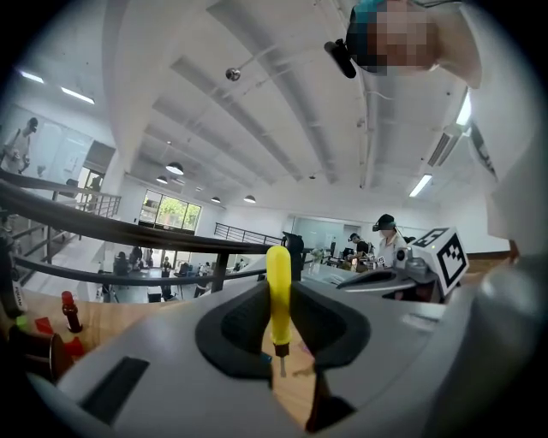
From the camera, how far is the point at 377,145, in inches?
Roughly 93.0 in.
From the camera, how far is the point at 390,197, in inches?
Roughly 145.8 in.
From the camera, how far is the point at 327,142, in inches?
Roughly 118.6 in.
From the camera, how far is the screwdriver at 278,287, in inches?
Roughly 3.8 in.
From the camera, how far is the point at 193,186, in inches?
Roughly 231.5 in.
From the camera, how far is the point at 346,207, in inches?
Roughly 175.7 in.
